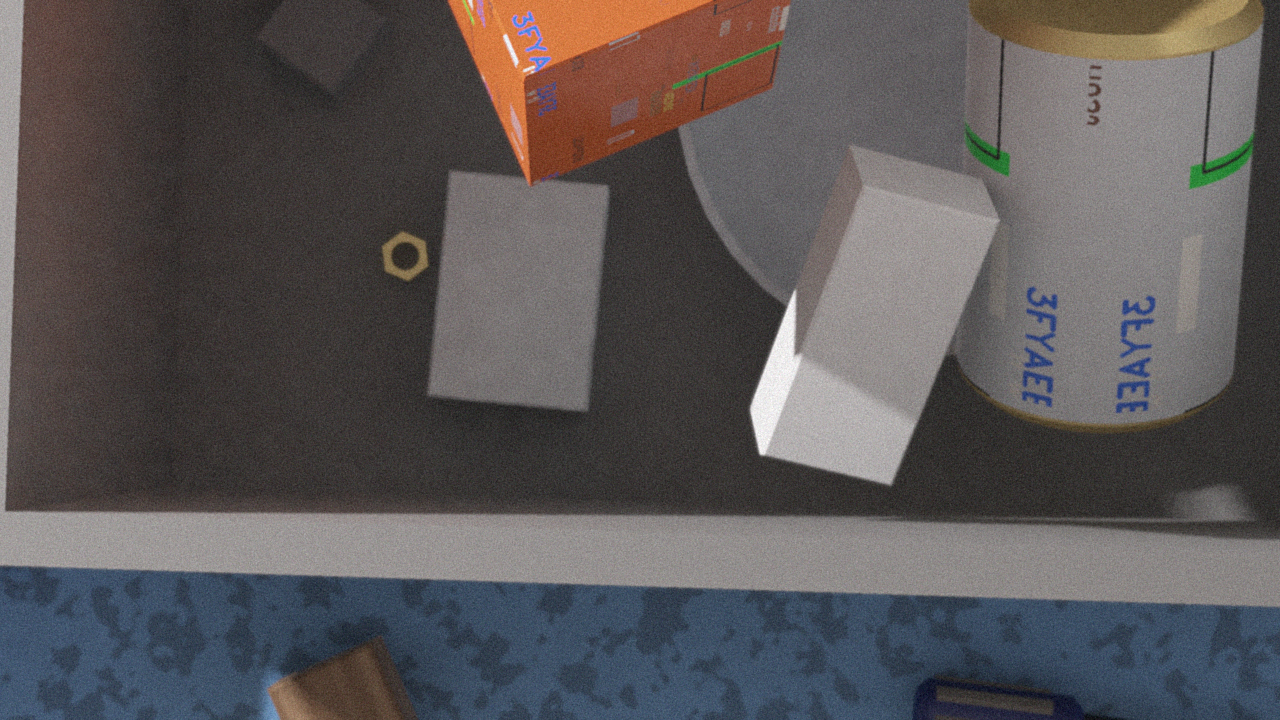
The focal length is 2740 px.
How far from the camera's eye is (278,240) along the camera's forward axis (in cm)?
82.6

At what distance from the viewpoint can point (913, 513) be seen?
0.793 metres

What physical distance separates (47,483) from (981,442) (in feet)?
0.983

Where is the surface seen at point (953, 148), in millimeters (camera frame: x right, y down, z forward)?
(94, -64, 823)

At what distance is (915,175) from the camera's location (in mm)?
690

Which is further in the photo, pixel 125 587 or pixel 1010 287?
pixel 125 587

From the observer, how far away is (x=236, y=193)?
2.713ft

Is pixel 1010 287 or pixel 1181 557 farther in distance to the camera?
pixel 1010 287

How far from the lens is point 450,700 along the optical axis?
32.55 inches

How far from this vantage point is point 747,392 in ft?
2.708

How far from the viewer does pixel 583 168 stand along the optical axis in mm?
827

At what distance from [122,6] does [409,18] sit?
12.4cm

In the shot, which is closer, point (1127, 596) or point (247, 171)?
point (1127, 596)

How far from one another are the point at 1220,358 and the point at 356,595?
10.71 inches

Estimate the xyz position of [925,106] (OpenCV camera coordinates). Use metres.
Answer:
(0.086, -0.076, 0.823)

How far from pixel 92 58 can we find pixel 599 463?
215mm

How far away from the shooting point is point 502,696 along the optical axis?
32.55 inches

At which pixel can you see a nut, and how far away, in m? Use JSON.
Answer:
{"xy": [394, 245], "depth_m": 0.820}
